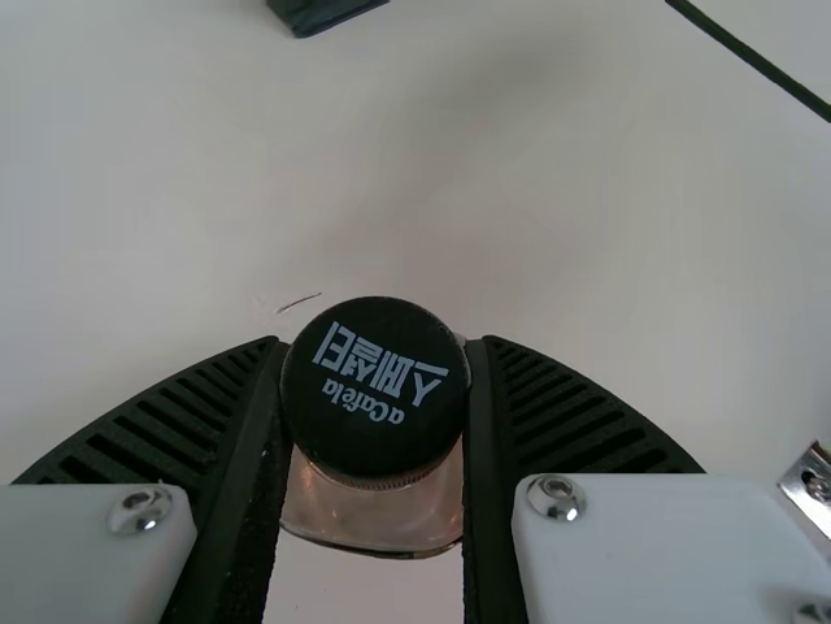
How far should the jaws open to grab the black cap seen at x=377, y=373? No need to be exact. About 0.04 m
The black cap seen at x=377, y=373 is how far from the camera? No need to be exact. About 0.11 m
